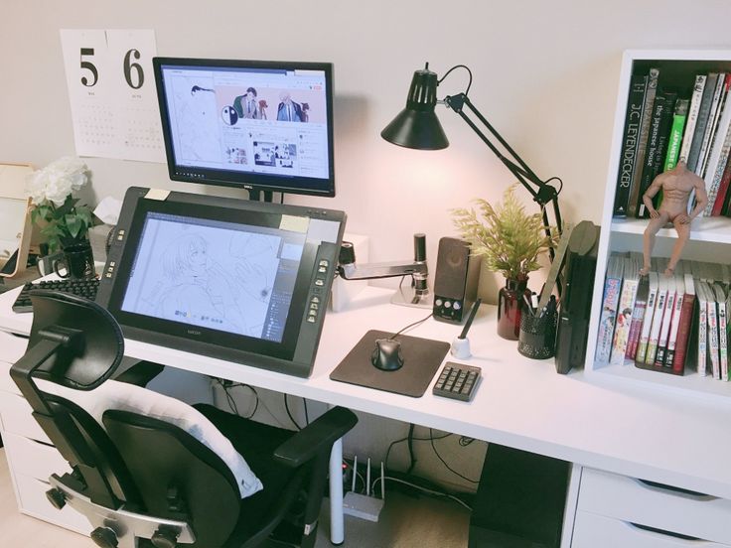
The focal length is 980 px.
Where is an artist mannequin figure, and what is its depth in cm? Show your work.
Position in the image: (672, 210)
Edge pixels: (644, 275), (684, 162)
Size in the image = √((684 − 644)² + (275 − 162)²) = 120 px
True size ≈ 26.5 cm
Distance = focal length × true size ÷ size in the image = 980 × 26.5 ÷ 120 = 216.4 cm
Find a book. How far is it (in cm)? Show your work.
Position in the image: (643, 141)
Edge pixels: (631, 214), (653, 68)
Size in the image = √((653 − 631)² + (214 − 68)²) = 148 px
True size ≈ 33.3 cm
Distance = focal length × true size ÷ size in the image = 980 × 33.3 ÷ 148 = 220.5 cm
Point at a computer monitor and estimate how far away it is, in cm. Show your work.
Position in the image: (223, 276)
Edge pixels: (108, 258), (329, 292)
Size in the image = √((329 − 108)² + (292 − 258)²) = 224 px
True size ≈ 55.9 cm
Distance = focal length × true size ÷ size in the image = 980 × 55.9 ÷ 224 = 244.6 cm
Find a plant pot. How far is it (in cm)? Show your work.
Position in the image: (511, 308)
Edge pixels: (507, 339), (515, 280)
Size in the image = √((515 − 507)² + (339 − 280)²) = 60 px
True size ≈ 15.1 cm
Distance = focal length × true size ÷ size in the image = 980 × 15.1 ÷ 60 = 246.6 cm
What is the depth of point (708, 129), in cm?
216.1
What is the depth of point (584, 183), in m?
2.54
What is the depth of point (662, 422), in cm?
215.8
